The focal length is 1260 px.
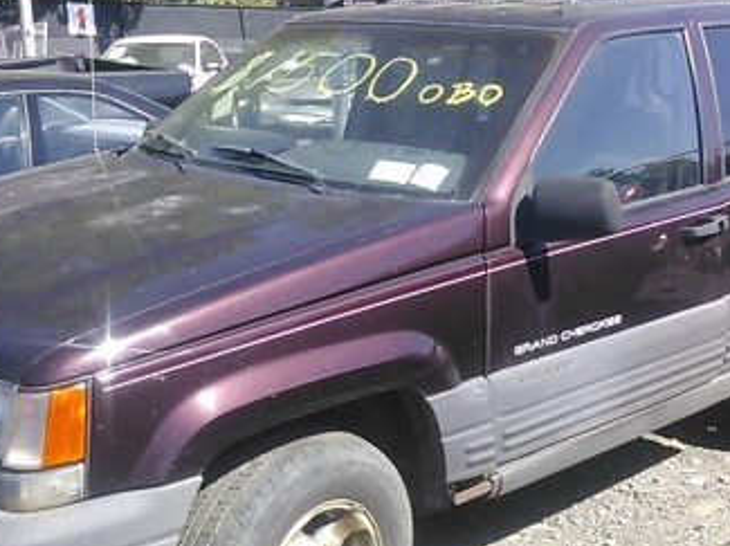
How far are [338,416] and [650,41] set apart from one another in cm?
182

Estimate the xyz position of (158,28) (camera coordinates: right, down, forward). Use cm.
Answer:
(-338, -400, 2105)

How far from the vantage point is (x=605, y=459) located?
5389 mm

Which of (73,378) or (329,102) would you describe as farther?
(329,102)

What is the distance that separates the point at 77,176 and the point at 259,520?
169cm

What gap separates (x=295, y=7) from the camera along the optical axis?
69.3 ft

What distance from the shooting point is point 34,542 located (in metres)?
2.90

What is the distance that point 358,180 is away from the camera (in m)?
3.93

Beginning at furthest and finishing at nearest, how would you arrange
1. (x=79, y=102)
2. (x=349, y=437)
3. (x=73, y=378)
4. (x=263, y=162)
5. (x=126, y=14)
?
(x=126, y=14), (x=79, y=102), (x=263, y=162), (x=349, y=437), (x=73, y=378)

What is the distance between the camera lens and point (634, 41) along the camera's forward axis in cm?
436

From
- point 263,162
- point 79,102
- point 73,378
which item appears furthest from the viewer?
point 79,102

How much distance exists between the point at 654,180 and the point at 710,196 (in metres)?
0.30

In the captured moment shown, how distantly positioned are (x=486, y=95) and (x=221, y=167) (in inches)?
35.8

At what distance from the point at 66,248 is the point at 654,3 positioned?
7.69 feet

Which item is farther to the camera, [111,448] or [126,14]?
[126,14]

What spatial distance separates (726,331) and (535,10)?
1.38m

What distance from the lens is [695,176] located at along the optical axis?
4484mm

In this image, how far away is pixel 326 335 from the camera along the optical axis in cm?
333

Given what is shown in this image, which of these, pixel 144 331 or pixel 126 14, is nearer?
pixel 144 331

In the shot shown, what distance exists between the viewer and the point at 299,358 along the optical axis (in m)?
3.27

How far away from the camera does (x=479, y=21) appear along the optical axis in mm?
4302

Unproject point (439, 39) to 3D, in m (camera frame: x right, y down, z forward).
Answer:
(0.25, -0.79, 4.31)

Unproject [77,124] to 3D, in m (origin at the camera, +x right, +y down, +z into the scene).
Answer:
(-1.49, -0.77, 6.66)
